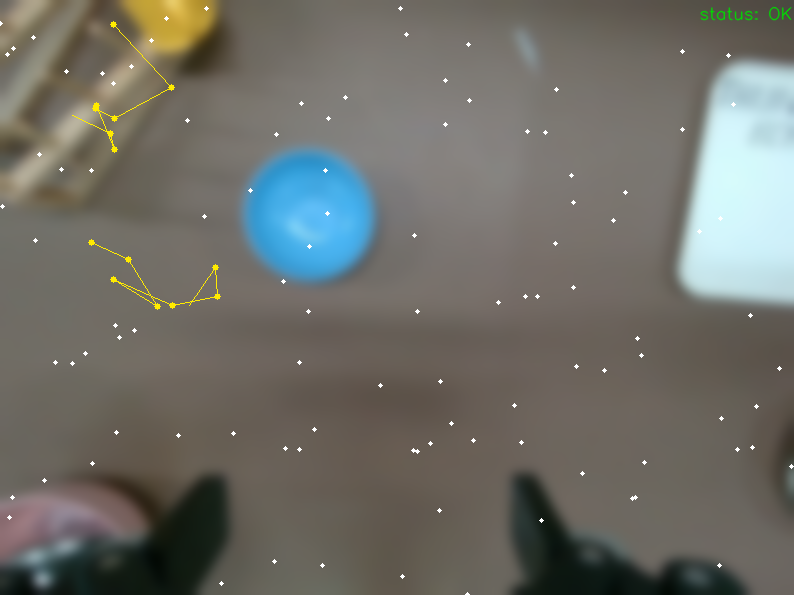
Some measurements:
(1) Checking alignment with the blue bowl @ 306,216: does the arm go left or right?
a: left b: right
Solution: a
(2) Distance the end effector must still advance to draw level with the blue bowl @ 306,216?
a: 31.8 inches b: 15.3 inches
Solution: b
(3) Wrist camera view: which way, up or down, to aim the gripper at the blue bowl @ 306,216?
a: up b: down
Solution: a
